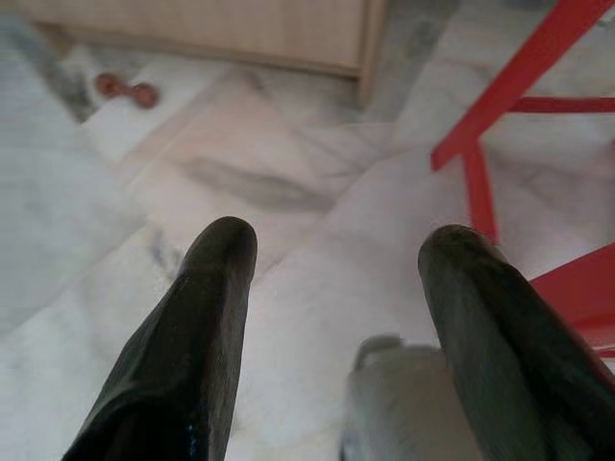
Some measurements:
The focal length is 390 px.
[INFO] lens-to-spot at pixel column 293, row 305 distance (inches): 22.5
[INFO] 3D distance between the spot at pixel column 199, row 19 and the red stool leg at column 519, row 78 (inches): 16.7
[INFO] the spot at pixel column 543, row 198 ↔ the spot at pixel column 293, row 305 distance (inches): 16.7
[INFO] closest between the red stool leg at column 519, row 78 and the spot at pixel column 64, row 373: red stool leg at column 519, row 78
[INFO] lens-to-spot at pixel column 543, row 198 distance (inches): 24.0
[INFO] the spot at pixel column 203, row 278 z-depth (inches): 2.7
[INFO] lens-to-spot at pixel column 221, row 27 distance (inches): 21.9
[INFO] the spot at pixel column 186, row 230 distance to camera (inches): 24.2
